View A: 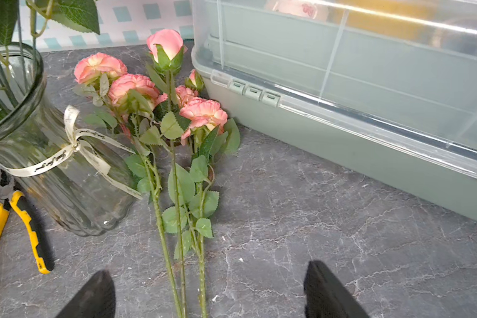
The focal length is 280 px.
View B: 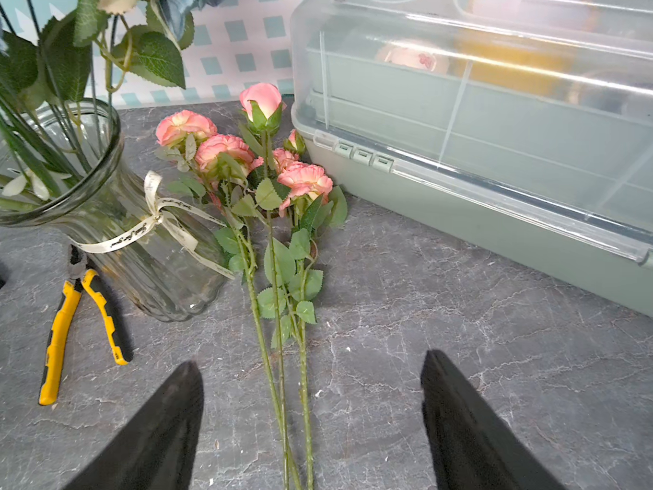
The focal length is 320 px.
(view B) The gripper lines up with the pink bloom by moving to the left.
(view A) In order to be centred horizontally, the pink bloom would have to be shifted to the right.
